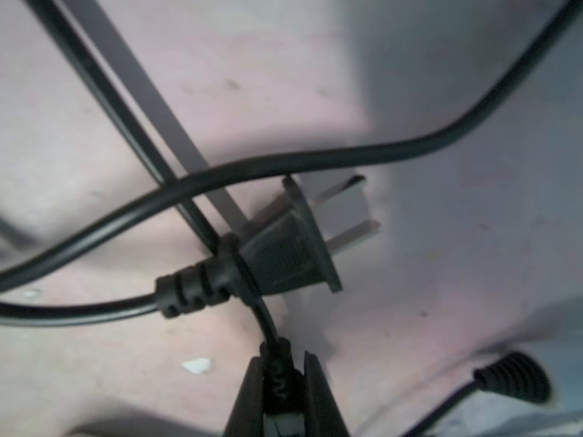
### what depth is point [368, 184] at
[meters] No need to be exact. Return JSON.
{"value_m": 0.09}

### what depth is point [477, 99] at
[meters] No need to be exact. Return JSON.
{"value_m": 0.08}

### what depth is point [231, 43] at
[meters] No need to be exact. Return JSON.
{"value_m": 0.06}

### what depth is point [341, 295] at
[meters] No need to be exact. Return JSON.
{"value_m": 0.10}

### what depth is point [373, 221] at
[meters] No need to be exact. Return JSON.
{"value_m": 0.09}

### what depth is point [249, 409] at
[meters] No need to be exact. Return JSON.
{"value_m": 0.06}

